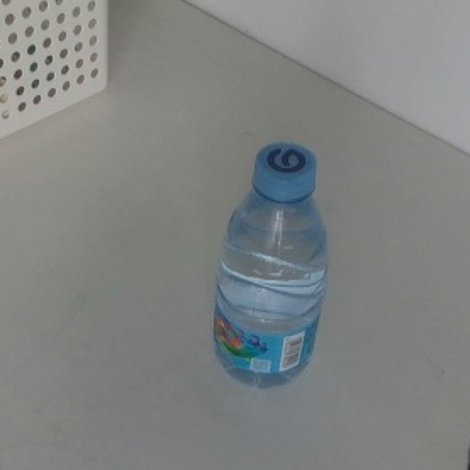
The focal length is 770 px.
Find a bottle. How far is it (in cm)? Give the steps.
Location: (272, 270)
Opposite edges: (220, 260), (325, 268)
Apparent size = √((325 - 220)² + (268 - 260)²) = 105 px
True size ≈ 5.8 cm
Distance from the camera = focal length · true size / apparent size = 770 · 5.8 / 105 = 42.5 cm
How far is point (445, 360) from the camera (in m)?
0.51
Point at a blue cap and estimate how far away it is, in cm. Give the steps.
Location: (284, 179)
Opposite edges: (255, 170), (314, 175)
Apparent size = √((314 - 255)² + (175 - 170)²) = 59 px
True size ≈ 2.9 cm
Distance from the camera = focal length · true size / apparent size = 770 · 2.9 / 59 = 37.8 cm
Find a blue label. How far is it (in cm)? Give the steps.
Location: (260, 352)
Opposite edges: (214, 338), (310, 348)
Apparent size = √((310 - 214)² + (348 - 338)²) = 97 px
True size ≈ 5.9 cm
Distance from the camera = focal length · true size / apparent size = 770 · 5.9 / 97 = 46.8 cm
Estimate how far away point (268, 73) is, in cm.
74.3
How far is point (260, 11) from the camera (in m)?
0.76
